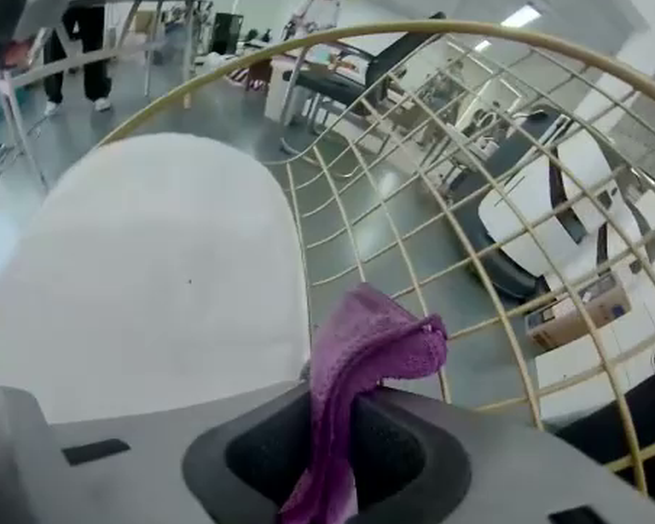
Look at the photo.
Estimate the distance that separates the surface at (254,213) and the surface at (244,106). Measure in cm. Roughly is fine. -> 185 cm.
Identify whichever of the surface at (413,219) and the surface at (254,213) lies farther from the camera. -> The surface at (413,219).
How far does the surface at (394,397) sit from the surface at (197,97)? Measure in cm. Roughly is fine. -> 217 cm.
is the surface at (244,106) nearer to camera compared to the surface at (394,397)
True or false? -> False.
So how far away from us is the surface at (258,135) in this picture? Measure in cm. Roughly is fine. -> 127 cm.
